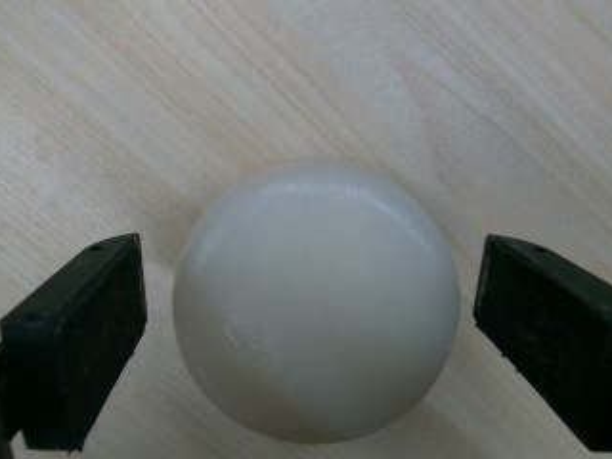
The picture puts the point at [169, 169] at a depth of 119mm.
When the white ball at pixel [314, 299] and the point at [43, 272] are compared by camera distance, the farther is the point at [43, 272].
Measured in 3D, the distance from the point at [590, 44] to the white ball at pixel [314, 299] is 115mm.
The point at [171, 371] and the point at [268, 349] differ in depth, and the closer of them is the point at [268, 349].
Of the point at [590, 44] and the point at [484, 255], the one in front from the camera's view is the point at [484, 255].
